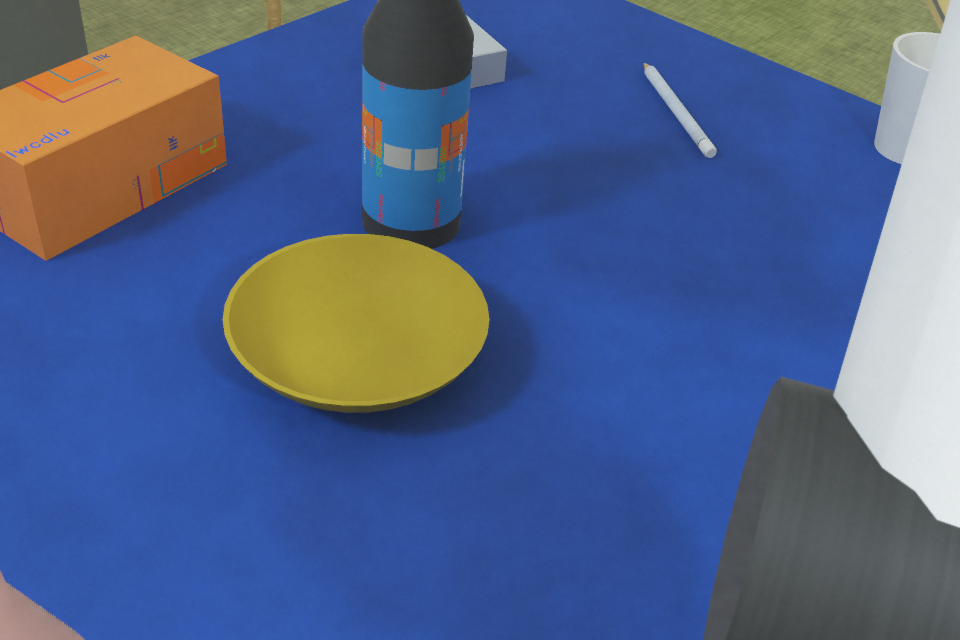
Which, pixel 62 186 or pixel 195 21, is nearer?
pixel 62 186

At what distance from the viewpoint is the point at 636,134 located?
2.537 feet

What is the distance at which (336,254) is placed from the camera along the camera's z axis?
1.986ft

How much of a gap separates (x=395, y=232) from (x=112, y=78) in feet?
0.636

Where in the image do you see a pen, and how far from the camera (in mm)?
[680, 112], 786 mm

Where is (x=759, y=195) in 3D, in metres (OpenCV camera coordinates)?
(0.186, -0.083, 0.724)

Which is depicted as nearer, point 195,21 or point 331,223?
point 331,223

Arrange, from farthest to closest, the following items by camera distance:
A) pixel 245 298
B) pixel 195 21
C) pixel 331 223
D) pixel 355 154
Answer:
pixel 195 21 → pixel 355 154 → pixel 331 223 → pixel 245 298

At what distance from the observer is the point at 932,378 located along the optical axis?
0.242m

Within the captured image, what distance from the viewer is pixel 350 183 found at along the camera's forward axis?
2.298ft

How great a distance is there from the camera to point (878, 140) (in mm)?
777

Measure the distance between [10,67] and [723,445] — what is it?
1.718m

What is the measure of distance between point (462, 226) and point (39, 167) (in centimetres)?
24.4

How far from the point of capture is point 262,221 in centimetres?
66.2

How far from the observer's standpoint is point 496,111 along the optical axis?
0.784 m

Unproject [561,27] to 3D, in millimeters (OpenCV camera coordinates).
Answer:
(67, -241, 896)

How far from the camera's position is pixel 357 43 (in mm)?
848

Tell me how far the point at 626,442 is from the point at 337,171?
11.17 inches

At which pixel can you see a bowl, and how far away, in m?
(356, 322), 0.592 m
